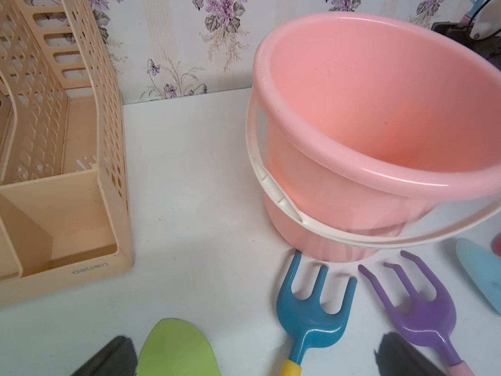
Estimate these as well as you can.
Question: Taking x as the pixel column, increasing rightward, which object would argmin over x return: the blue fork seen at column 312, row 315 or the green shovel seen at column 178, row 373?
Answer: the green shovel

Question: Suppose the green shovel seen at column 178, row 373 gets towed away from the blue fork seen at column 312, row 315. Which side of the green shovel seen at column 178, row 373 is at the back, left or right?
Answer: right

